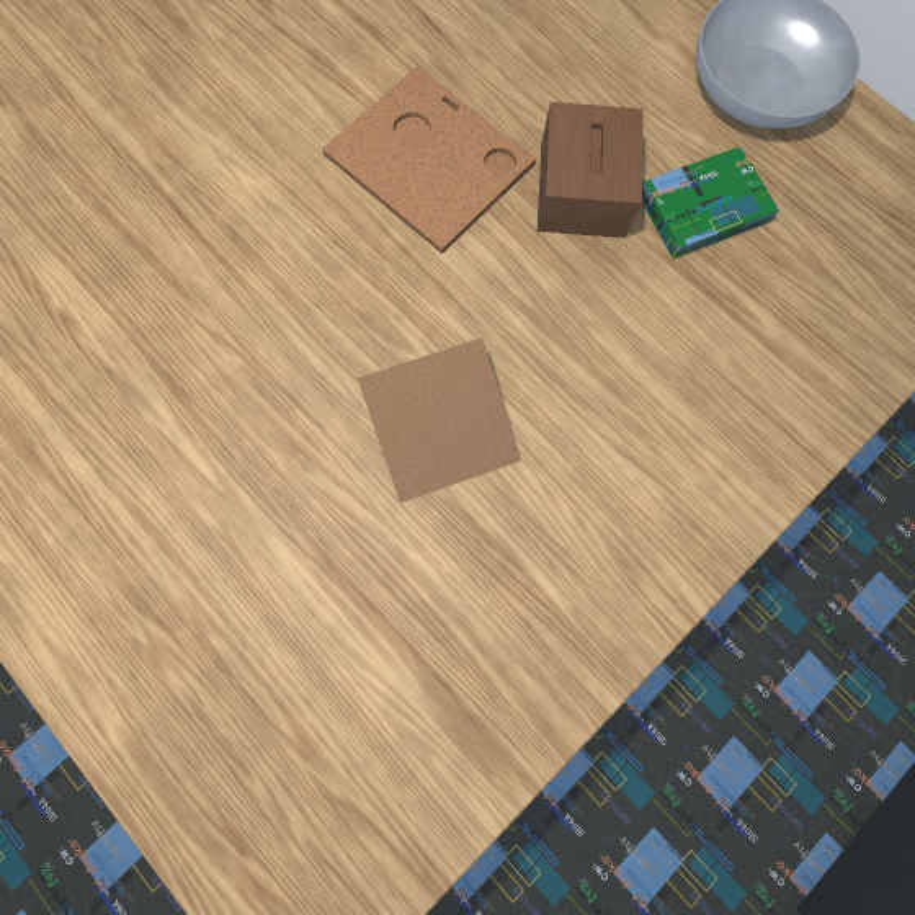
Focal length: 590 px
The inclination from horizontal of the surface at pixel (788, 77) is 0°.
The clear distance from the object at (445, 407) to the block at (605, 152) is 14 centimetres.
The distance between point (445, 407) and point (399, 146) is 28 centimetres.
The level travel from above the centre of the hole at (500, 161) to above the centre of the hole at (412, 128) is 9 centimetres.
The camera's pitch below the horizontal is 77°.
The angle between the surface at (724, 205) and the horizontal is 0°.
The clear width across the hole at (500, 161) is 3 centimetres.
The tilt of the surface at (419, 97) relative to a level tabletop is 0°.
